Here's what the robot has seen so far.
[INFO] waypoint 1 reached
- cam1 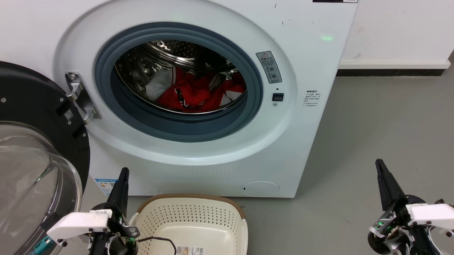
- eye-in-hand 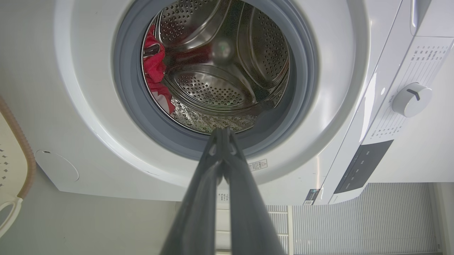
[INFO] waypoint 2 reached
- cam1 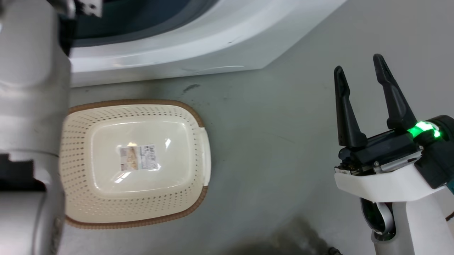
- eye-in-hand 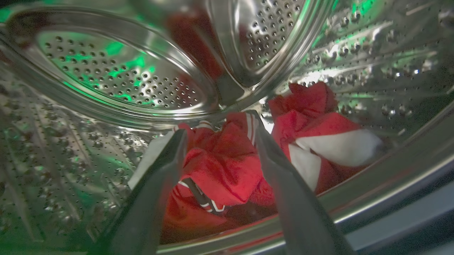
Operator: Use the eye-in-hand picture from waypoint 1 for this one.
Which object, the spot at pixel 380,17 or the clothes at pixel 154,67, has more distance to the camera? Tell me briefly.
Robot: The clothes at pixel 154,67, it's more distant.
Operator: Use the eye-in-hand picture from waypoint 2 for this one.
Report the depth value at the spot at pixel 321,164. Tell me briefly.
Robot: Looks like 19.5 cm.
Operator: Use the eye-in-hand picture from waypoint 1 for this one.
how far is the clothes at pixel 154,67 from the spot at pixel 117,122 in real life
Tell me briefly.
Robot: My estimate is 16.8 cm.
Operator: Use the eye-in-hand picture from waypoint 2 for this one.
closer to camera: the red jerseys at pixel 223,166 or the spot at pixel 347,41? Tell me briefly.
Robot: The red jerseys at pixel 223,166 are the nearer one.
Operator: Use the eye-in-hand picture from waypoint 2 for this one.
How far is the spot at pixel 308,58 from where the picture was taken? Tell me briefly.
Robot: I'd estimate 33.2 cm.
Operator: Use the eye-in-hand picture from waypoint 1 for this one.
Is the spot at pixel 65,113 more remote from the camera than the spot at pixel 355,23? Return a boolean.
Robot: True
